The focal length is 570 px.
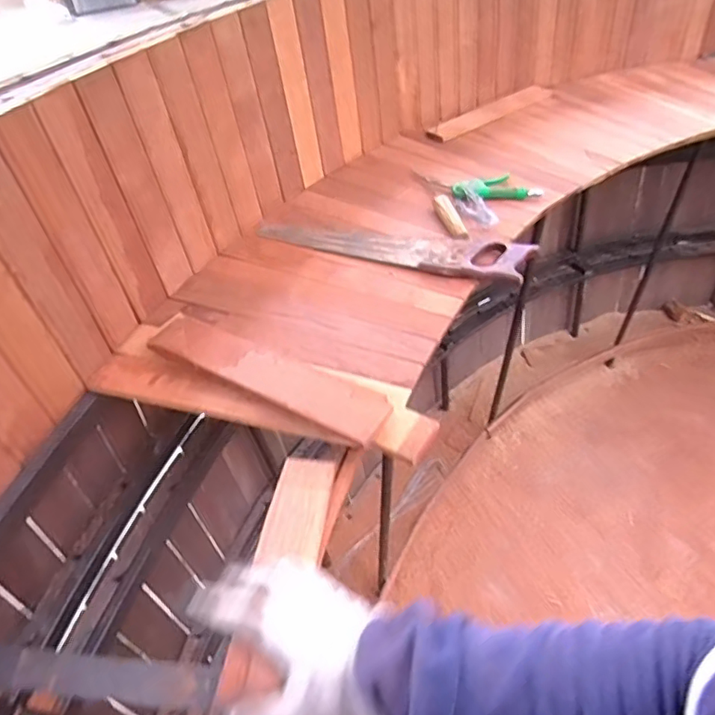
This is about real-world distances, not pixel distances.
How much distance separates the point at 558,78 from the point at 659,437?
1057 mm

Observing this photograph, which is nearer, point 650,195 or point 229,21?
point 229,21

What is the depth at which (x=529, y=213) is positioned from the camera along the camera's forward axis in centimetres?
100.7

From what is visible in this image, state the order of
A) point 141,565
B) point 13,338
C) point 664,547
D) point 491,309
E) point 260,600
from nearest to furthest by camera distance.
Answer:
point 260,600
point 13,338
point 141,565
point 664,547
point 491,309

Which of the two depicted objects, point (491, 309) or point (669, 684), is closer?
point (669, 684)

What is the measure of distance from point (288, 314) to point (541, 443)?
3.606ft

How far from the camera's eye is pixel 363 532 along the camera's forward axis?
1.470m

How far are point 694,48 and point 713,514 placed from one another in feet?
4.430

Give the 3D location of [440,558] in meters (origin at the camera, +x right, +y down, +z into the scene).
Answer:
(0.208, 0.505, 1.424)

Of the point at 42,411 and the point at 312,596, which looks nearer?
the point at 312,596

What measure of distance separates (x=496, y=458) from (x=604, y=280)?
726 millimetres

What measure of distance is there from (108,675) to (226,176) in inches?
28.72

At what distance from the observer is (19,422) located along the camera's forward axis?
66.9cm

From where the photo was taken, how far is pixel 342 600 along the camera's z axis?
44.0 centimetres

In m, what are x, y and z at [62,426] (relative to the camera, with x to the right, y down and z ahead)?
(-0.373, 0.087, 0.717)

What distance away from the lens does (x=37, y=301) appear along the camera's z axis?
0.675 metres

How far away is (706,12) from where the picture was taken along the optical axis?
5.420 ft

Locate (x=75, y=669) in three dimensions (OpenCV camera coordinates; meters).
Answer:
(-0.255, 0.282, 0.512)

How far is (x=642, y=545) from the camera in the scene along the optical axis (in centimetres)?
145.0

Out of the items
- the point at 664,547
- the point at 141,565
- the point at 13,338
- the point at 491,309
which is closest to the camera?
the point at 13,338

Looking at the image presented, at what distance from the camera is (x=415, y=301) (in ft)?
2.821

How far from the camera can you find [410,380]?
0.733 meters

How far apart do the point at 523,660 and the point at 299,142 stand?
960 millimetres
